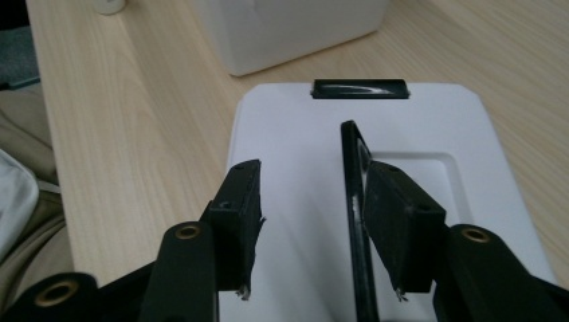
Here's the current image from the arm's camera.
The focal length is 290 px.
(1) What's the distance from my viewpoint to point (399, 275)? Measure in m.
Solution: I'd estimate 0.075 m.
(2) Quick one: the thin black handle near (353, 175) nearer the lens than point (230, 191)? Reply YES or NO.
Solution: NO
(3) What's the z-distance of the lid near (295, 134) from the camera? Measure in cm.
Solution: It's roughly 19.2 cm from the lens.
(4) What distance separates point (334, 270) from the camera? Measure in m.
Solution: Approximately 0.154 m.
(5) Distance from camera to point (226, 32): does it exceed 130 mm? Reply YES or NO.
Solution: YES
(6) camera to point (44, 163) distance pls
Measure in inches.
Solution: Estimated at 13.1 in.
